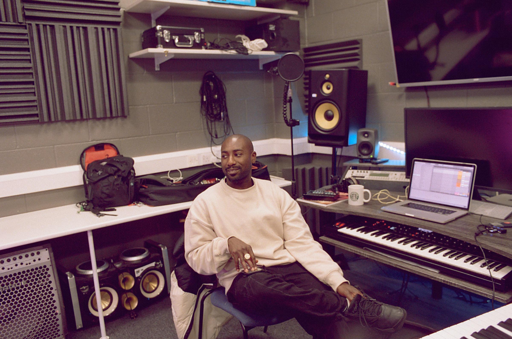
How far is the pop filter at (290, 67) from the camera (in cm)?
277.0
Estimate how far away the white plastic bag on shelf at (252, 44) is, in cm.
297.3
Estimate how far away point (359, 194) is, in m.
2.164
